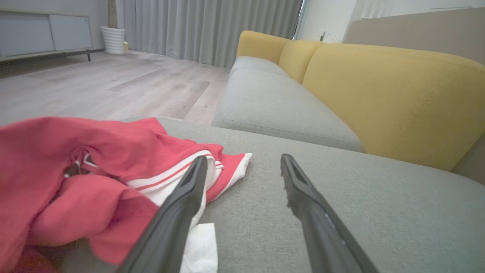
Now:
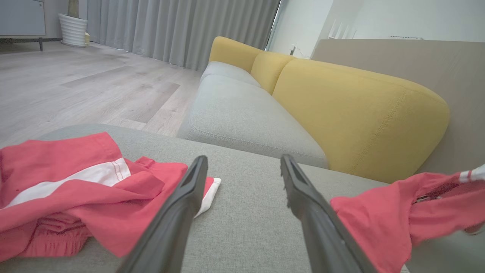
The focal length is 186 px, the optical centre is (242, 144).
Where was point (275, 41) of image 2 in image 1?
[303, 29]
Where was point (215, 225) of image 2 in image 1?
[249, 193]
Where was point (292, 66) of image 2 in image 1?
[322, 52]
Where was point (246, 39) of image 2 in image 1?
[273, 31]
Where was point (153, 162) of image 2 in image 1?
[194, 143]
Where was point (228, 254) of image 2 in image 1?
[261, 215]
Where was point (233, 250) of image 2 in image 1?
[266, 213]
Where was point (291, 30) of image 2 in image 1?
[320, 15]
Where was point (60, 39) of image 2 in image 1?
[104, 49]
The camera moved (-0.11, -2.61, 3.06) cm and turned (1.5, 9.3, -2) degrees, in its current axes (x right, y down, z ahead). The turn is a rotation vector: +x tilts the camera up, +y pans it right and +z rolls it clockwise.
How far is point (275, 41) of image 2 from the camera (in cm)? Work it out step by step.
In image 1: (303, 29)
Lens distortion: small
Corrected for the turn = (303, 29) rotated by (-1.5, -9.3, 2) degrees = (274, 42)
Shift in x = 274 - 275 = -1 px, too small to triangulate
Estimated depth ≈ 297.1 cm
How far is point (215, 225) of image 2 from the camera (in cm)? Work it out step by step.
In image 1: (249, 193)
Lens distortion: small
Corrected for the turn = (249, 193) rotated by (-1.5, -9.3, 2) degrees = (217, 198)
Shift in y = 198 - 225 = -27 px
Pixels from centre = 198 - 144 = 54 px
Depth = (focal length · move down - pixels from centre · move ahead) / shift = (186 · (-2.61) - 54 · 3.06) / (-27) = (-485.46 - 165.24) / (-27) = -650.7 / (-27) = 24.1 cm
